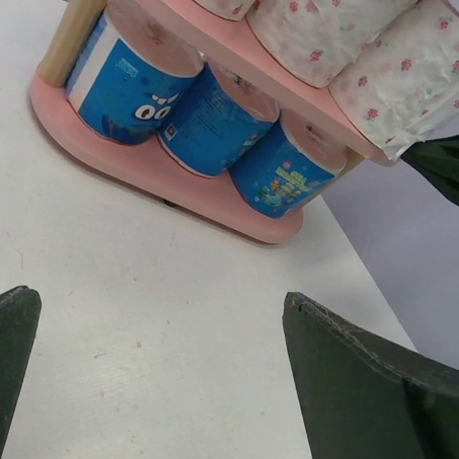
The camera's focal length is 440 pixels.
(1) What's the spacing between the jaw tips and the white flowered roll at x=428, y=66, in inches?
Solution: 14.1 in
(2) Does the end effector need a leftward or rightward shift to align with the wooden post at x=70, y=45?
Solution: Left
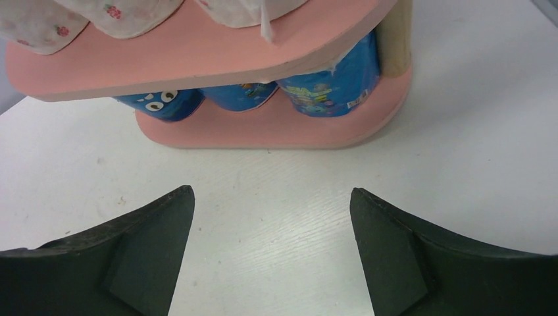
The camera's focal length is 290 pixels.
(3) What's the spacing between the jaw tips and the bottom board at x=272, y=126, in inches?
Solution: 8.0 in
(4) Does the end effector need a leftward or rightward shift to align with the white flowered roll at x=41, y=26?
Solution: Left
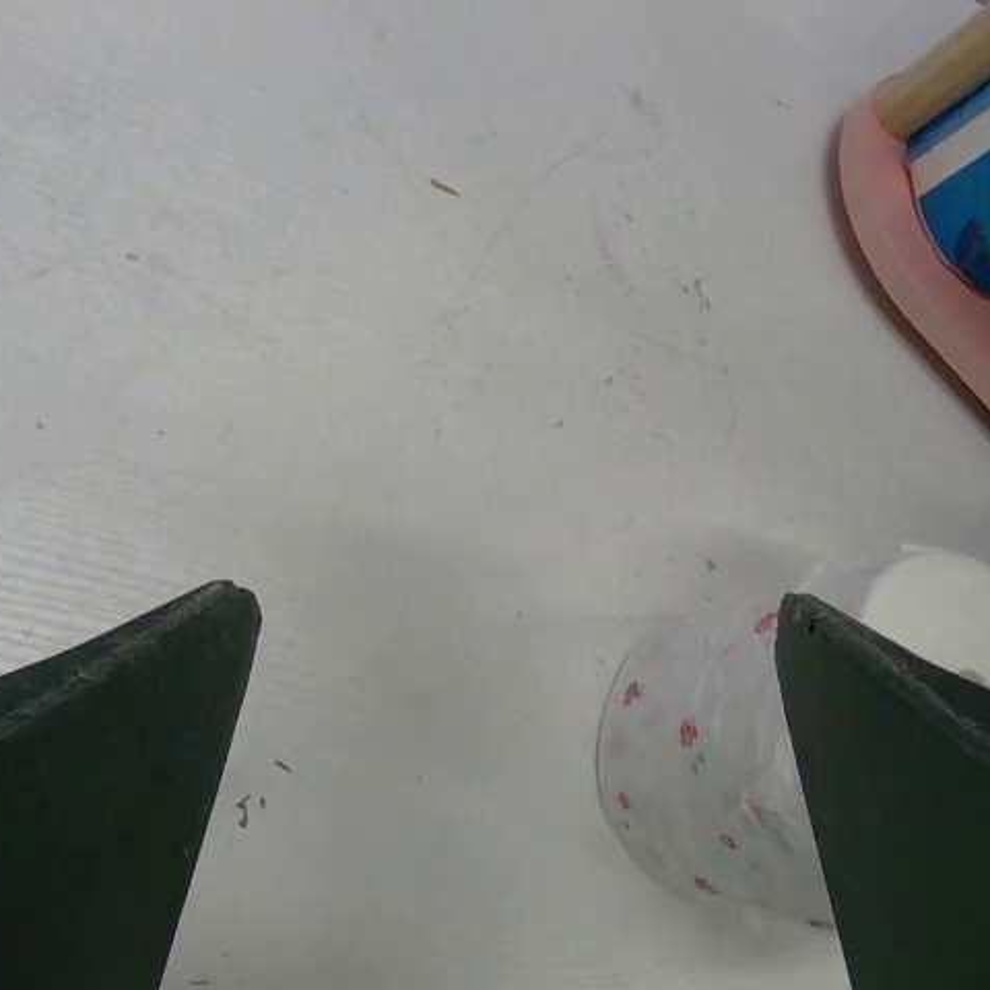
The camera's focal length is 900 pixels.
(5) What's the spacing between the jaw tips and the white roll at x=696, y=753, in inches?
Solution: 5.5 in
